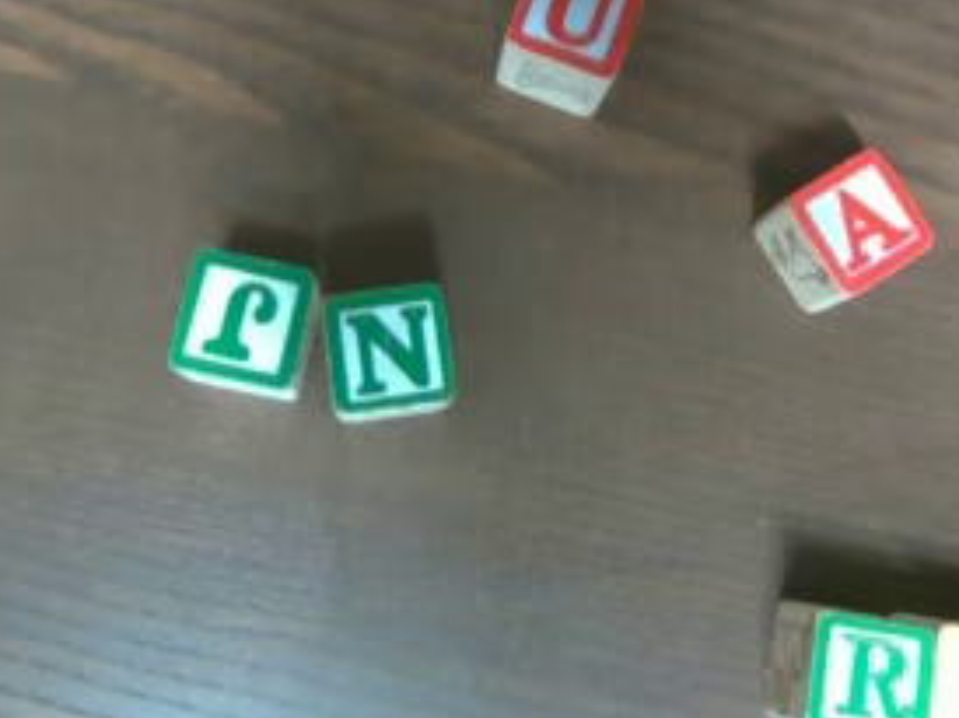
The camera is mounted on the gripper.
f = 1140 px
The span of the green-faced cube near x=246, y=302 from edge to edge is 3 cm.
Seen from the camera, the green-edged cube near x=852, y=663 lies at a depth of 27 cm.
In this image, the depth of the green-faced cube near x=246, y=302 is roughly 27 cm.
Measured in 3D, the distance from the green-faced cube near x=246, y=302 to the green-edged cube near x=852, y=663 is 17 cm.
